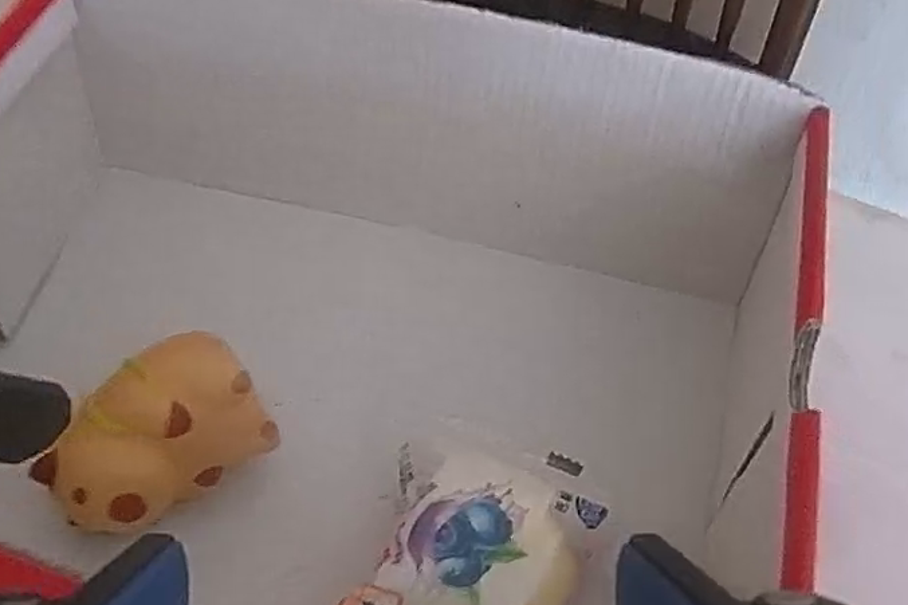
Input: how far is the bun from the camera along each axis (x right, y down, z forward)? give three numbers in millimetres.
Output: (17, 65, 270)
Input: pos of the toy relative to cam, x right, y down, z forward, in millimetres
Output: (-75, 33, 295)
